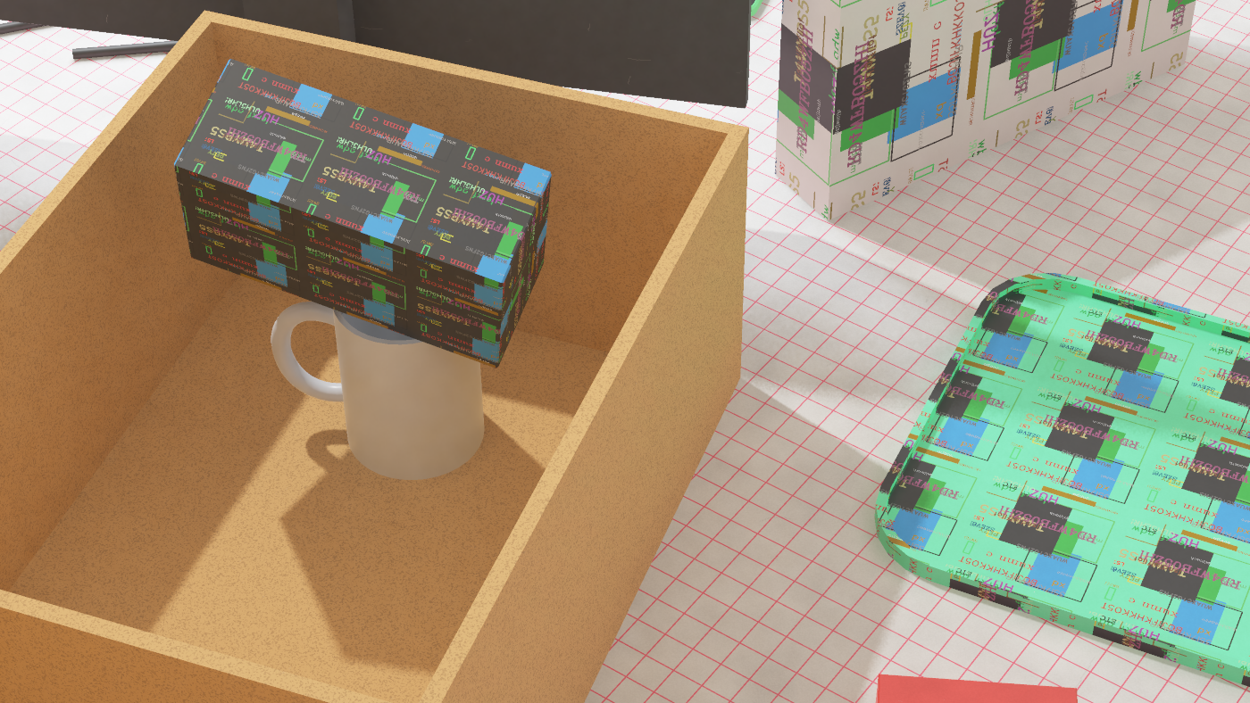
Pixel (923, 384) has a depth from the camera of 1.33 m.
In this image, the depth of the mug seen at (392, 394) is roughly 1.23 m.
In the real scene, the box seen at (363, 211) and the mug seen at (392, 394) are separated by 0.13 m, point to point.
